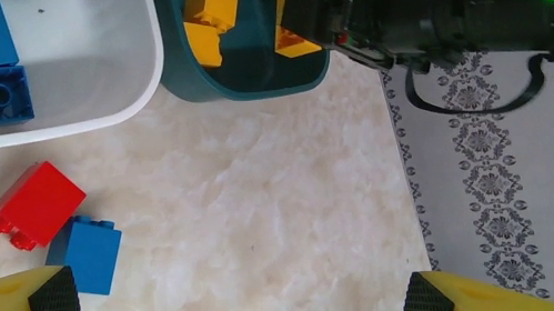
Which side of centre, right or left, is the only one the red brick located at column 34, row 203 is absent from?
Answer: right
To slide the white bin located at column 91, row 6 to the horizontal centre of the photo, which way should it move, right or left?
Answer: right
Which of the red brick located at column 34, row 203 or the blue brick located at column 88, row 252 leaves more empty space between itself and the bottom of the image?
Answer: the red brick
